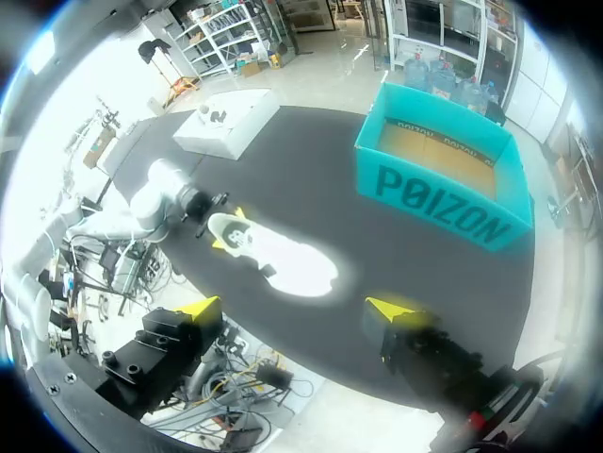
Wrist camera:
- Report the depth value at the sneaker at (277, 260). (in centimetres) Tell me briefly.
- The estimated depth of the sneaker at (277, 260) from the camera is 37.7 cm.
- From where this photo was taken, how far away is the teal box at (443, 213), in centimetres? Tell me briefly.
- The teal box at (443, 213) appears at a camera distance of 32.5 cm.
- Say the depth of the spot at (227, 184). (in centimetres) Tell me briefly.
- Looking through the camera, the spot at (227, 184) is about 58.8 cm away.
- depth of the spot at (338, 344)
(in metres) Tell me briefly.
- Looking through the camera, the spot at (338, 344) is about 0.348 m away.
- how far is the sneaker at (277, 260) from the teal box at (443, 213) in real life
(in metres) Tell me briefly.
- The estimated distance from the sneaker at (277, 260) to the teal box at (443, 213) is 0.354 m.
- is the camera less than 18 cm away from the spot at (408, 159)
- Nope
